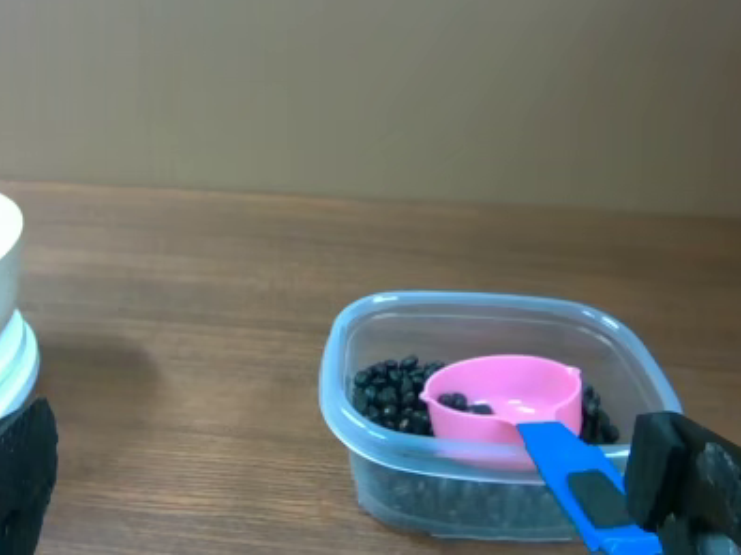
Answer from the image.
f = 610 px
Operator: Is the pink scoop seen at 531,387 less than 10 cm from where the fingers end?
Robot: no
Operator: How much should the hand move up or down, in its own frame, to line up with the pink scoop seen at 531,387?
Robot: down: 14.3 cm
